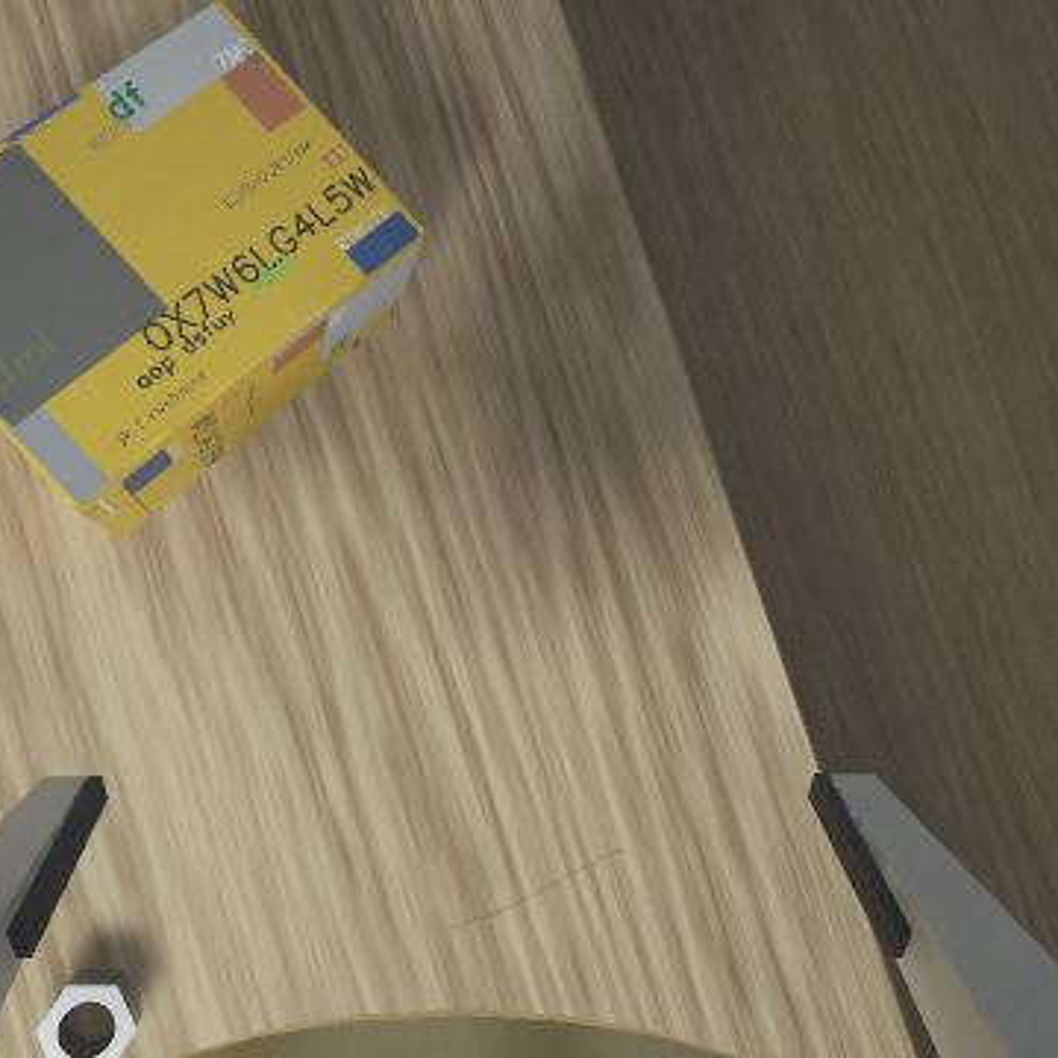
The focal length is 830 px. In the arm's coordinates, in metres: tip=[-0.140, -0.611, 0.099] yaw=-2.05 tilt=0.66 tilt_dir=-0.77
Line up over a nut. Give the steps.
Nut: at (92, 988)
Going straight down, the gripper lands at: (392, 733)
Gap right in the picture ~ -0.061 m
Gap up in the picture ~ -0.046 m
Picture right, in the arm's axes = (cos(yaw), sin(yaw)) = (cos(-2.05), sin(-2.05)) = (-0.461, -0.887)
Picture up, in the arm's axes = (-sin(yaw), cos(yaw)) = (0.887, -0.461)
Move = gap right * picture right + gap up * picture up = -0.061 * (-0.461, -0.887) + (-0.046) * (0.887, -0.461) = (-0.013, 0.075) m
New position = tip + move = (-0.140, -0.611) + (-0.013, 0.075) = (-0.153, -0.536) m
Length of the move = sqrt((-0.013)**2 + 0.075**2) = 0.076 m
Lined up before the move (within 0.02 m)? 0.076 >= 0.02, so no
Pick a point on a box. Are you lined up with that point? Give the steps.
Box: at (148, 265)
Going straight down, the gripper lands at: (392, 733)
Gap right in the picture ~ -0.050 m
Gap up in the picture ~ 0.087 m
Picture right, in the arm's axes = (cos(yaw), sin(yaw)) = (cos(-2.05), sin(-2.05)) = (-0.461, -0.887)
Picture up, in the arm's axes = (-sin(yaw), cos(yaw)) = (0.887, -0.461)
Move = gap right * picture right + gap up * picture up = -0.050 * (-0.461, -0.887) + 0.087 * (0.887, -0.461) = (0.100, 0.004) m
New position = tip + move = (-0.140, -0.611) + (0.100, 0.004) = (-0.040, -0.607) m
Length of the move = sqrt(0.100**2 + 0.004**2) = 0.100 m
Lined up (within 0.02 m)? 0.100 >= 0.02, so no
